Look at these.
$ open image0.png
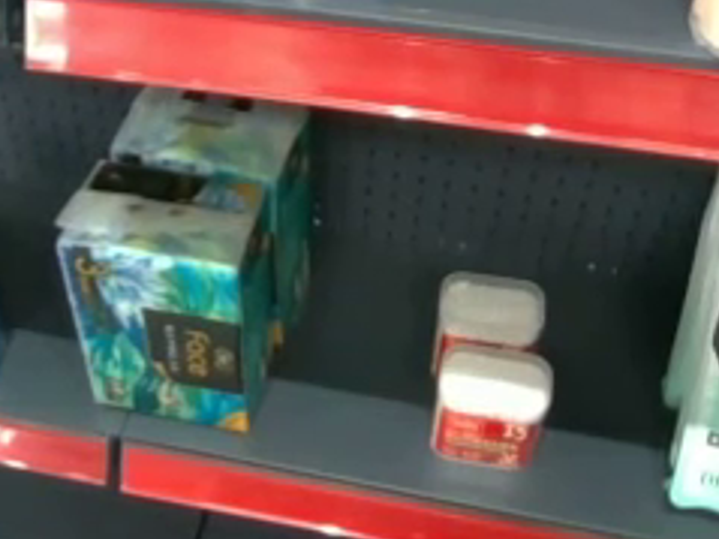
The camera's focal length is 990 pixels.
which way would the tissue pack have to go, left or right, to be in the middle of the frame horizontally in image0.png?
right
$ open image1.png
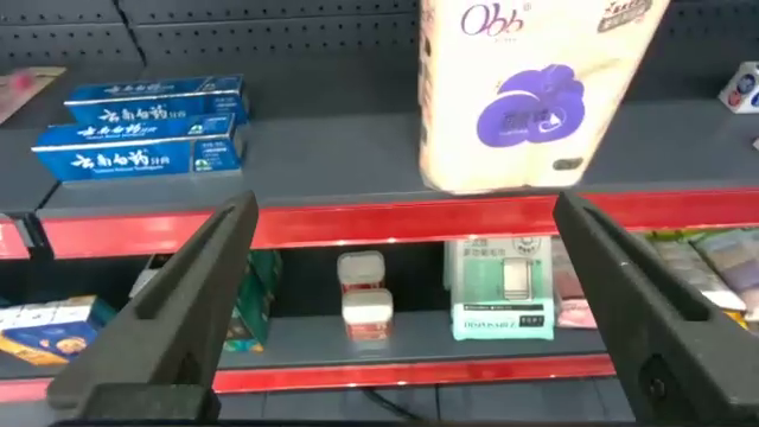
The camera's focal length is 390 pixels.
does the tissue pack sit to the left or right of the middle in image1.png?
right
